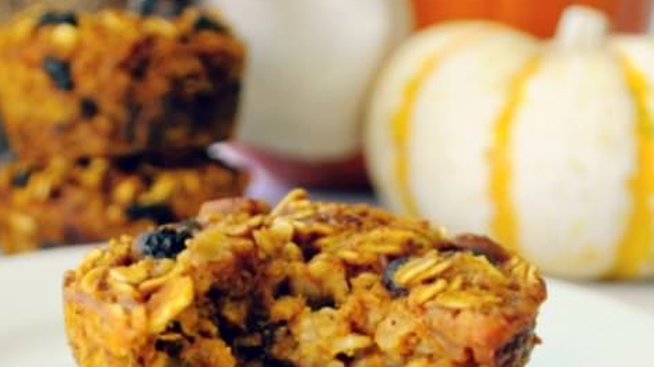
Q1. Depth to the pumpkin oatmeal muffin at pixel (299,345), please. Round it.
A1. approximately 32 cm

